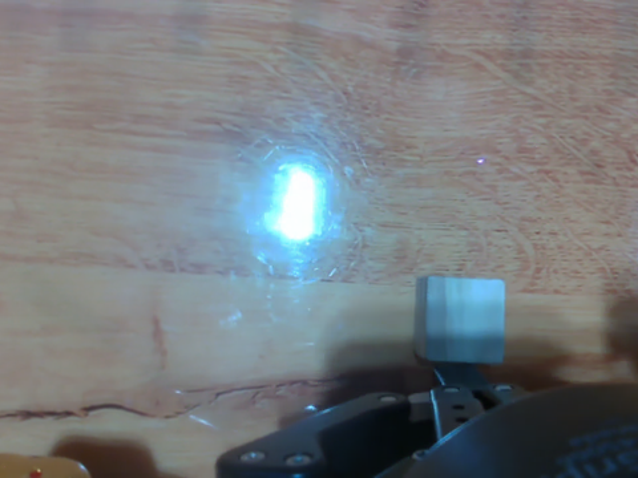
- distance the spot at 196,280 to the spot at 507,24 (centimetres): 16
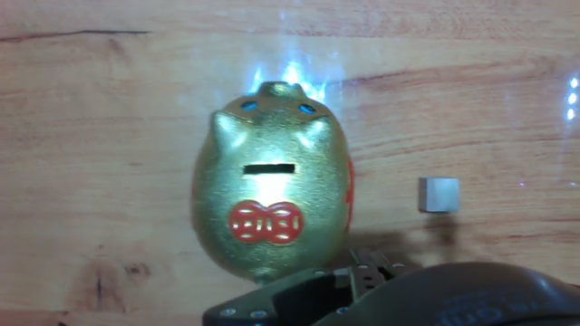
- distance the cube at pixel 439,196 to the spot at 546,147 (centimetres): 13
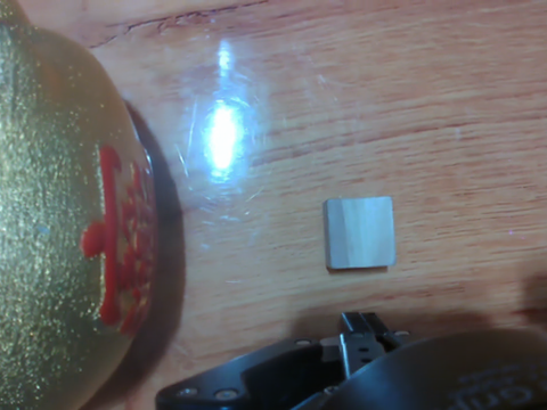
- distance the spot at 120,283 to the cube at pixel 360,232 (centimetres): 10
